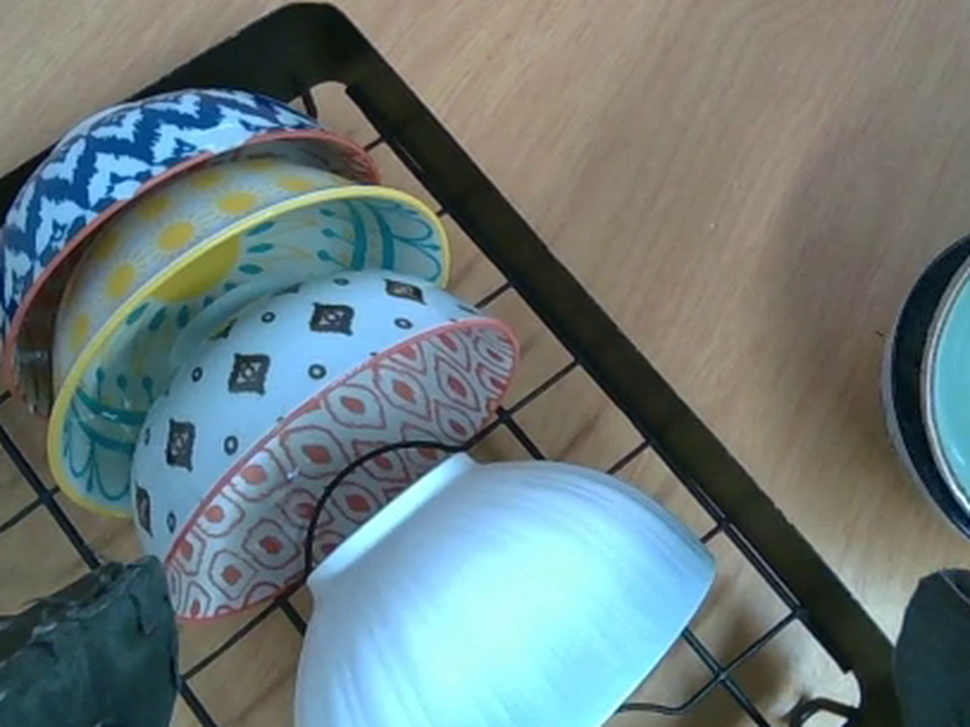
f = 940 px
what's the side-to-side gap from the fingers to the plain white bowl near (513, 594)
Left by 0.005 m.
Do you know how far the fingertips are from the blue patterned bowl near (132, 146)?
Approximately 0.176 m.
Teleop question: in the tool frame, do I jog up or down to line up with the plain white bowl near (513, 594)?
Down.
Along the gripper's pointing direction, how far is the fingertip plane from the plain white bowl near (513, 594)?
Approximately 0.080 m.
